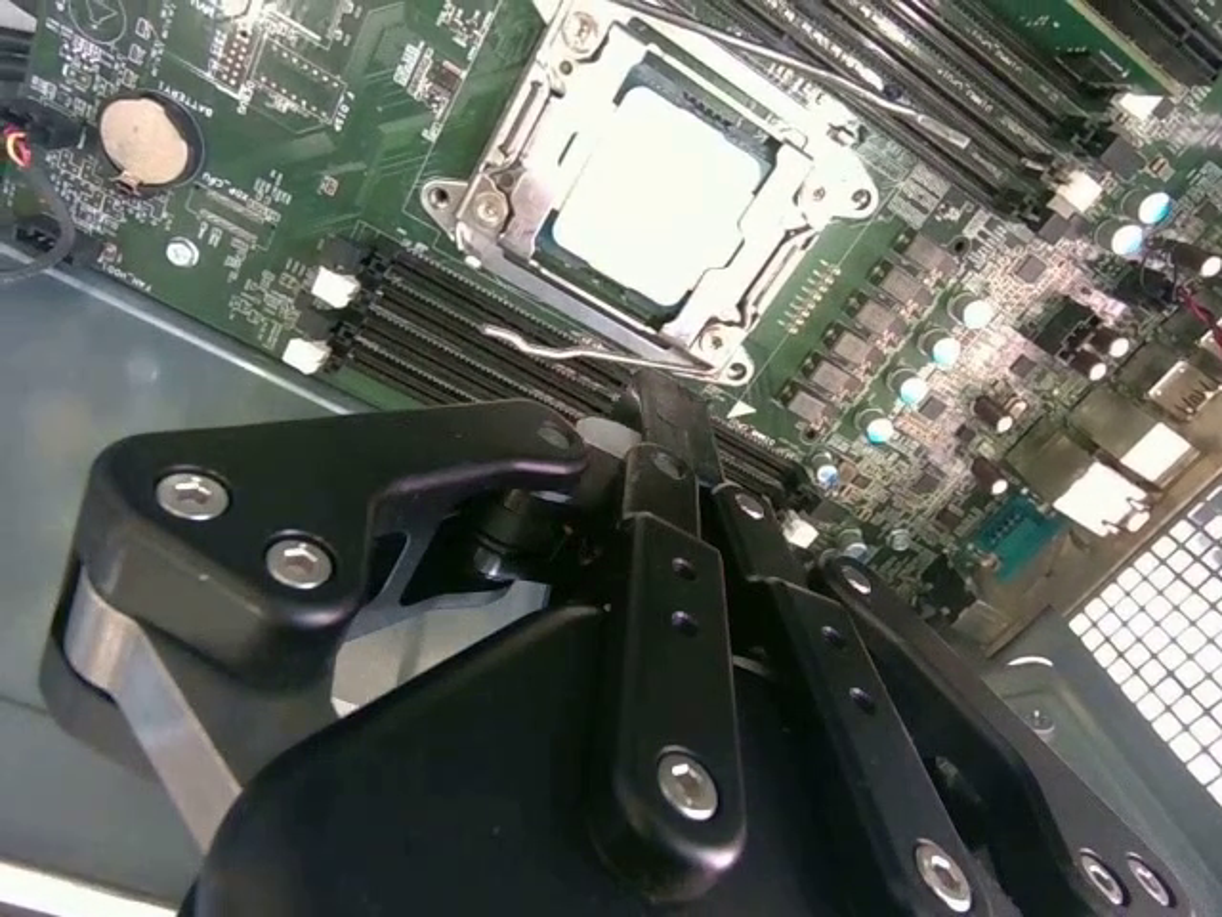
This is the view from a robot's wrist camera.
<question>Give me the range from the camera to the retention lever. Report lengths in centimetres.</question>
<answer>21.4 centimeters</answer>
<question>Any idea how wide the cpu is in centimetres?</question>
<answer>4.4 centimeters</answer>
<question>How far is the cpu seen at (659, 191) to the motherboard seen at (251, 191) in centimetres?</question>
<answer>10.5 centimeters</answer>
